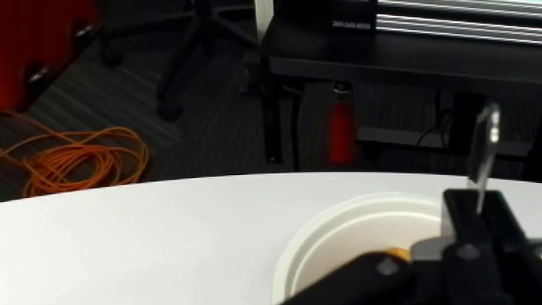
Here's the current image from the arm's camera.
[request] Camera distance of the spot at (193, 155)? In meters, please. Reply in plain English.
[reply] The spot at (193, 155) has a depth from the camera of 1.66 m.
[request] From the camera's point of view, how much farther is the spot at (209, 172) than the spot at (404, 23)? In meters, please. Reply in plain English.
[reply] The depth gap between the spot at (404, 23) and the farther spot at (209, 172) is 1.14 m.
[request] What's the distance from my viewpoint to the spot at (161, 139)? In meters, please. Reply in plain English.
[reply] Measured from the camera, the spot at (161, 139) is 1.72 m away.
[request] closest to cam between the spot at (109, 276) and the spot at (423, 128)? Reply in plain English.
[reply] Of the spot at (109, 276) and the spot at (423, 128), the lower depth value goes to the spot at (109, 276).
[request] The spot at (58, 63) — depth? In meters, please. Reply in plain English.
[reply] The distance between the lens and the spot at (58, 63) is 2.03 m.
